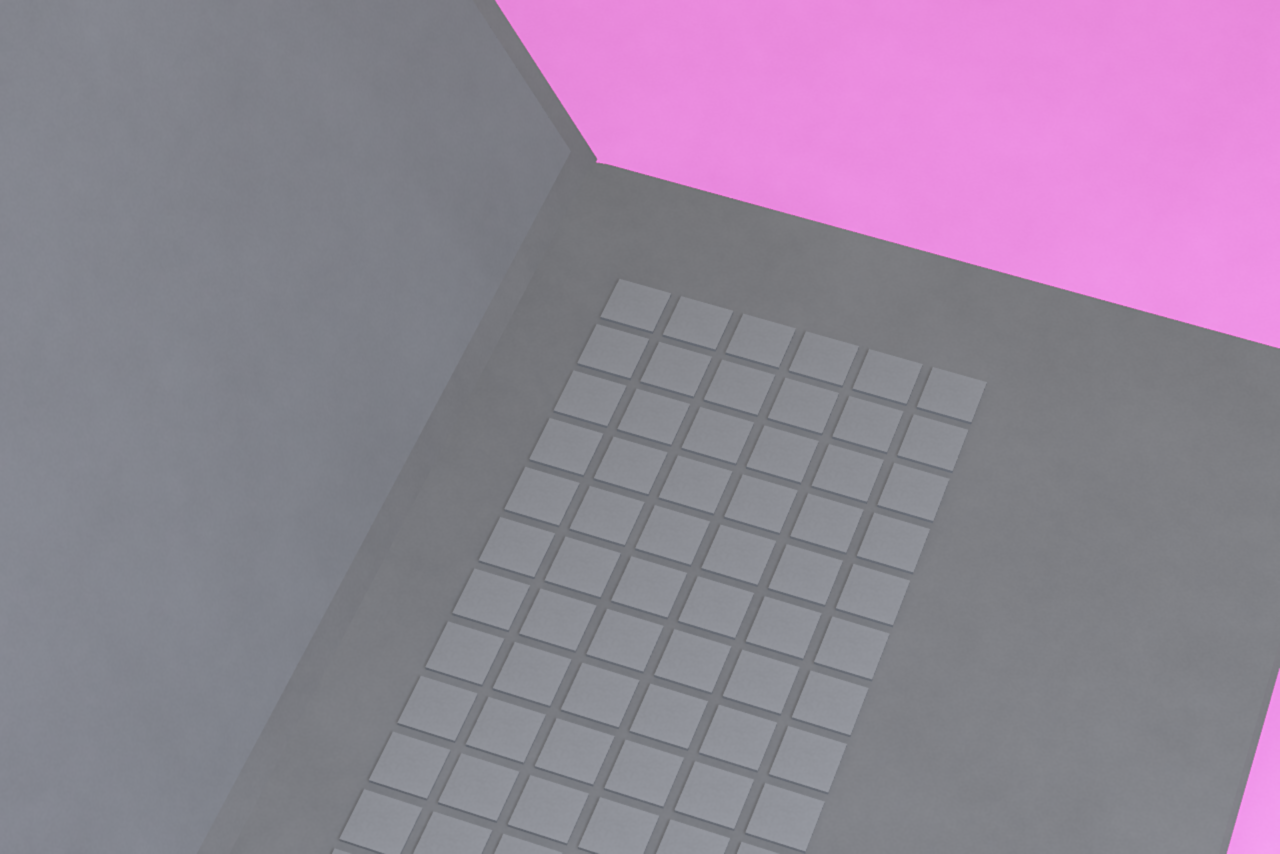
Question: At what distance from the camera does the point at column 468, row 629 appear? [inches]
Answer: 33.7 inches.

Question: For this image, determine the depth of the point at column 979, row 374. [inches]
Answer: It's 36.2 inches away.

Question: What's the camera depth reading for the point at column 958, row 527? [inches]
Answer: Depth: 34.8 inches.

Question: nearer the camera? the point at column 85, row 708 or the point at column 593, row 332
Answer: It looks like the point at column 85, row 708 is nearer.

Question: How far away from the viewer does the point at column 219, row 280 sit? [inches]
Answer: About 32.6 inches from the camera.

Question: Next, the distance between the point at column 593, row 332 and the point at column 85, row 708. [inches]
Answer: Just about 8.5 inches.

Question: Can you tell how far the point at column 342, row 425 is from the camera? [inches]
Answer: The camera is 33.9 inches from the point at column 342, row 425.

